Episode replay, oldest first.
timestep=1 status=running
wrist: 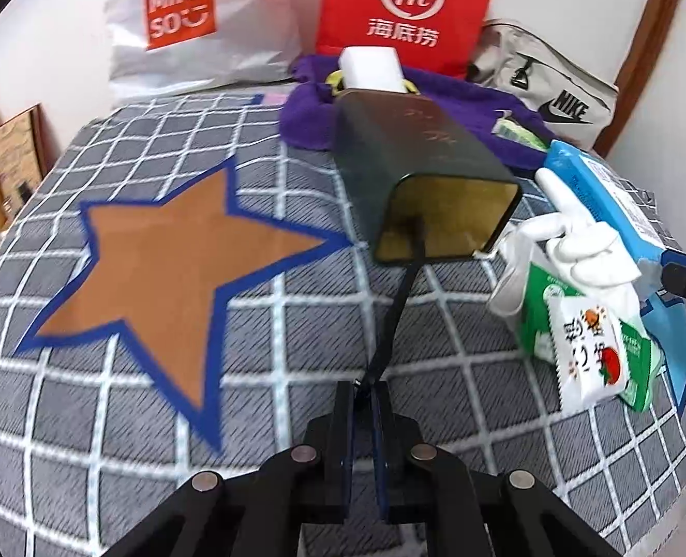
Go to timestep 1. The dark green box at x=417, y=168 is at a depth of 13.2 cm.
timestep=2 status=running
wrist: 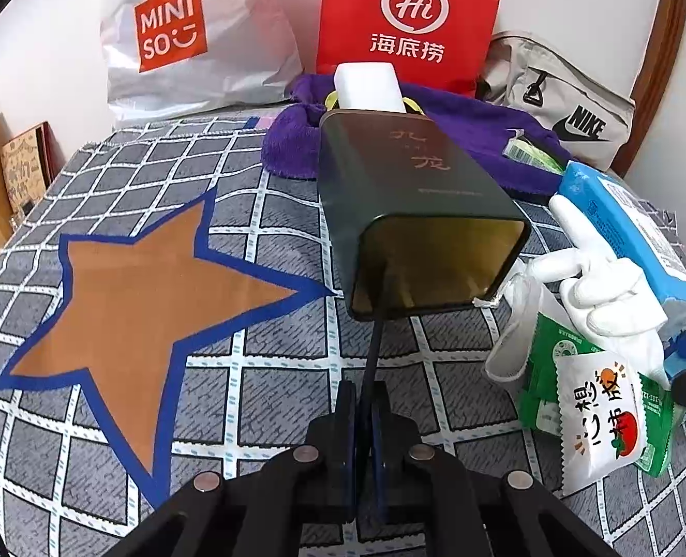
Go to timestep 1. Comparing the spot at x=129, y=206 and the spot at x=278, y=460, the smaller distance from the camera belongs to the spot at x=278, y=460.
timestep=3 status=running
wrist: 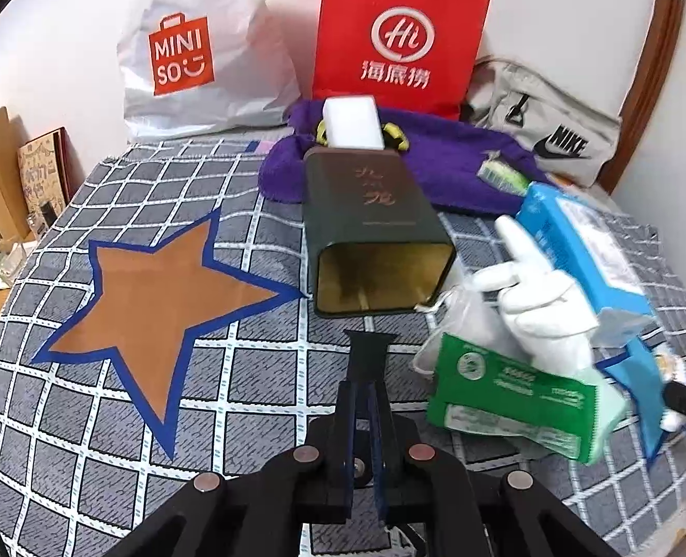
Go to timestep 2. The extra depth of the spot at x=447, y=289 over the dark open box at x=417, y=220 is 3.5 cm.
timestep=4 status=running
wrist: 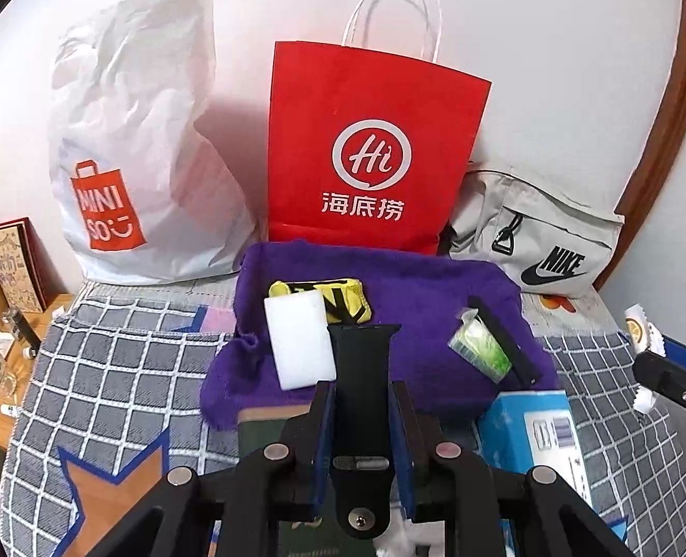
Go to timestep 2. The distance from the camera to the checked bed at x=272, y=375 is 12.4 cm.
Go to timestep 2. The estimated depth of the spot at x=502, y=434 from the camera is 11.3 cm.
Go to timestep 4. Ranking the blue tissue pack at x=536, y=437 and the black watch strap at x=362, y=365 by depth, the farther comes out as the blue tissue pack.
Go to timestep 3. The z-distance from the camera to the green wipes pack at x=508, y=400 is 15.3 cm.
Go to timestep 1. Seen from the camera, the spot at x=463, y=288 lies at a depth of 17.3 cm.
